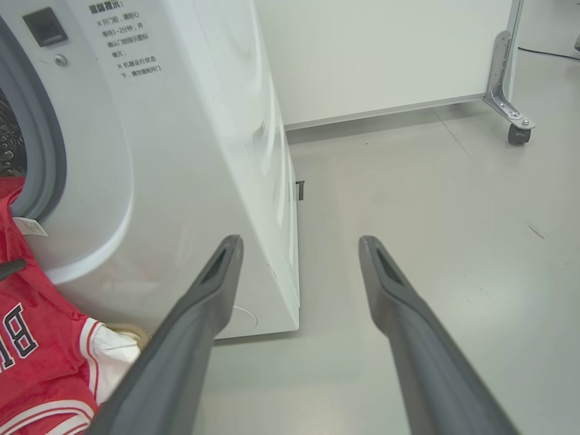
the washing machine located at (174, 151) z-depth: 236 millimeters
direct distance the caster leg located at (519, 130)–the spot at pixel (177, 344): 866 millimeters
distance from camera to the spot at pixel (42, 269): 341 millimeters
